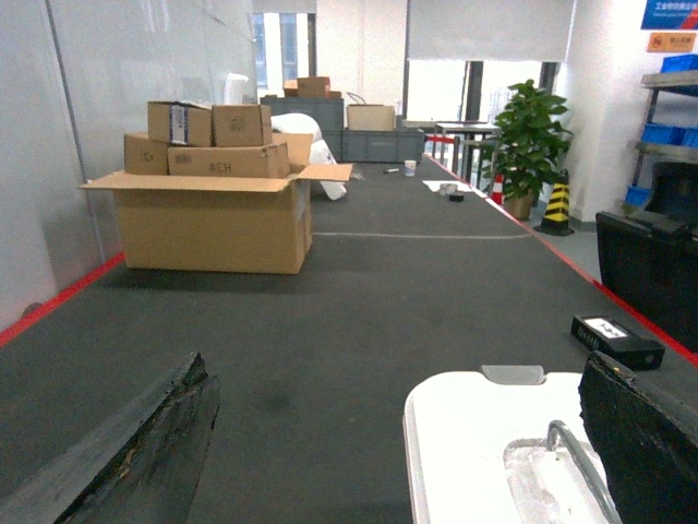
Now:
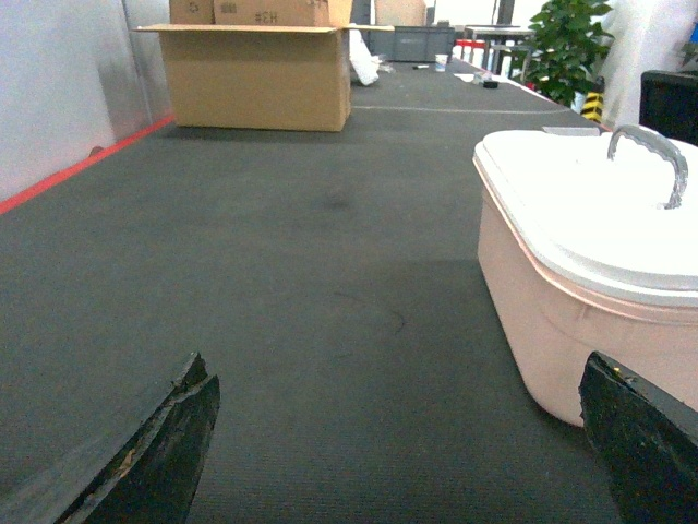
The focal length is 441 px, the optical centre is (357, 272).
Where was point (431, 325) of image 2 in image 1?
out of view
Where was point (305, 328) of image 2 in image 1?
out of view
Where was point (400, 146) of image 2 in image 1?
[357, 297]
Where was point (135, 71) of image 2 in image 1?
[87, 211]
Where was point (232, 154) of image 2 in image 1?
[177, 313]
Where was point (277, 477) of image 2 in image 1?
out of view
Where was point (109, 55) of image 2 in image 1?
[56, 206]
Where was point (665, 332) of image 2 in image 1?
out of view
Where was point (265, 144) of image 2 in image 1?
[215, 296]
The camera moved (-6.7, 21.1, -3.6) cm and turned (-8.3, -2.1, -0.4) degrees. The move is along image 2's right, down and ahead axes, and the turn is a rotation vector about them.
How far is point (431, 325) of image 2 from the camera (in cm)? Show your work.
In image 1: out of view, so can't triangulate
Depth ~ 46.0 cm
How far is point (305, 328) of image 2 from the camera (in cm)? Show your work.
In image 1: out of view, so can't triangulate
Depth ~ 45.5 cm
